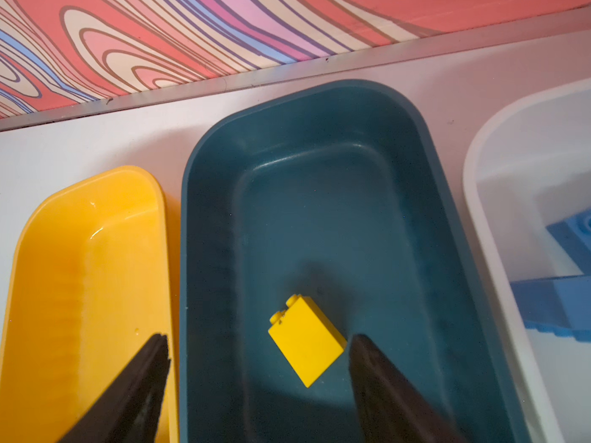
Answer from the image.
In the camera's view, shifting the gripper which way, right or left, would narrow the sideways gap to the blue lego at (584, 308)?
=> Right.
If I add a logo on one half, which half keeps it off the part of the yellow bin at (91, 285), left or right?
=> Right.
Which way should the camera pan to bring the white container at (581, 140) to the middle of the frame: right or left?
=> Right.
To set a cup down right next to the white container at (581, 140), which side of the image should it go on, right or left?
=> Right.
